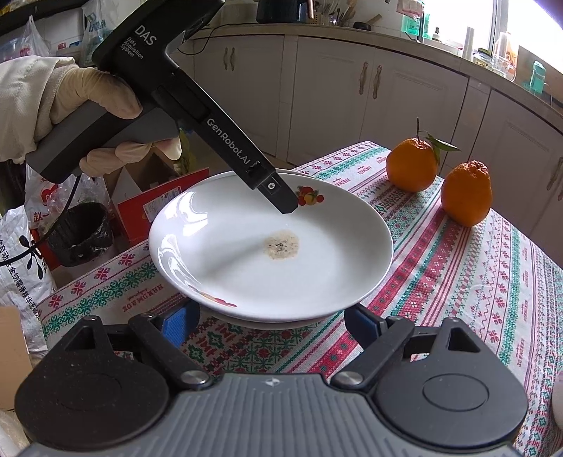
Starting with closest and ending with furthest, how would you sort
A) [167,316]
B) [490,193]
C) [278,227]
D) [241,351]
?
[167,316] < [241,351] < [278,227] < [490,193]

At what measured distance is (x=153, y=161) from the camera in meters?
0.914

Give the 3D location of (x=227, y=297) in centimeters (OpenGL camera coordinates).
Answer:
(-2.7, -3.4, -15.5)

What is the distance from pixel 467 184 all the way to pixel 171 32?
0.354m

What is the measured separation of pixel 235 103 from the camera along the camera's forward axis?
1386 millimetres

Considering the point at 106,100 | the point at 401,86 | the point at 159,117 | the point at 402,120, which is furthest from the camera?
the point at 402,120

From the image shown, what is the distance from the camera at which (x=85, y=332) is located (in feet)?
0.230

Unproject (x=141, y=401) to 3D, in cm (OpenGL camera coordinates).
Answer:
(-2.9, -3.6, -4.5)

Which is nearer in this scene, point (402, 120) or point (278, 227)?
point (278, 227)

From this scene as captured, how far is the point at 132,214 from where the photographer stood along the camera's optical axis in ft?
2.203

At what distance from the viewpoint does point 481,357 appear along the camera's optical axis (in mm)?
52

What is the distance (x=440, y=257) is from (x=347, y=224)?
15.2 cm

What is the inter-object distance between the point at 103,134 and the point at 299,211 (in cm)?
16.5

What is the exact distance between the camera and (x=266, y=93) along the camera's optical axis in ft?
3.951

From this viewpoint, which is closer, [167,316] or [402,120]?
[167,316]

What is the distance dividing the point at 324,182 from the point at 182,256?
0.420 ft

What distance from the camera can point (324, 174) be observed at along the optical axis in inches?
13.95

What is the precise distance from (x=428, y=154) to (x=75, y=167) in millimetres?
405

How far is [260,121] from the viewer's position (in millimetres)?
1335

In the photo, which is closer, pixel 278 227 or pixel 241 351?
pixel 241 351

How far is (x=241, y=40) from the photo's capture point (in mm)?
1095

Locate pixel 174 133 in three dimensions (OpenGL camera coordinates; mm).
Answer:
(-69, 76, -165)

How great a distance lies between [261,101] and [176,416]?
1.440 m
